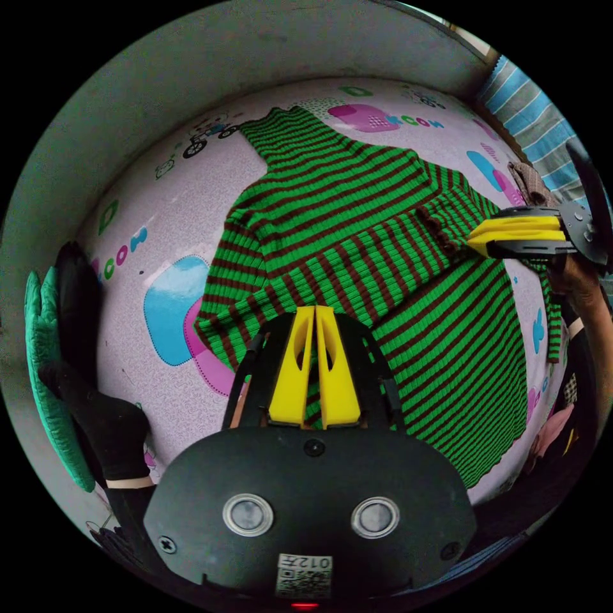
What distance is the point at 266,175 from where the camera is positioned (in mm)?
184

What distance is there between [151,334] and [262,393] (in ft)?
0.75

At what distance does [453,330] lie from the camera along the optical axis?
0.560 feet

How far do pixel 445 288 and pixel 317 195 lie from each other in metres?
0.19

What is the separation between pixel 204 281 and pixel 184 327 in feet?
0.20

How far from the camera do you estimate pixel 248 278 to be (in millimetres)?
183

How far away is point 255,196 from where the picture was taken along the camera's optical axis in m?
0.18

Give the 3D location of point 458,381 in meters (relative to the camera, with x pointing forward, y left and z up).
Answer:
(0.166, -0.185, -0.086)

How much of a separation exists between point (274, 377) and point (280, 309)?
0.10 meters

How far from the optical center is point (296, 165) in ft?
0.63

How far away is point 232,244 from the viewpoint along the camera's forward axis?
0.18m

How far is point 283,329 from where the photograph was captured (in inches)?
4.09

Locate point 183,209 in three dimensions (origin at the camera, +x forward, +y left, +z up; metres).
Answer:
(0.199, 0.183, 0.149)

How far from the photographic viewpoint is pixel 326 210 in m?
0.18

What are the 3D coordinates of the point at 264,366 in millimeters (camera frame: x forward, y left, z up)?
(82, 21, -26)

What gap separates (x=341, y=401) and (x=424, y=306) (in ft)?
0.53

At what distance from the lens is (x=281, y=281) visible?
17.1cm

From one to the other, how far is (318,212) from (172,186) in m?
0.26
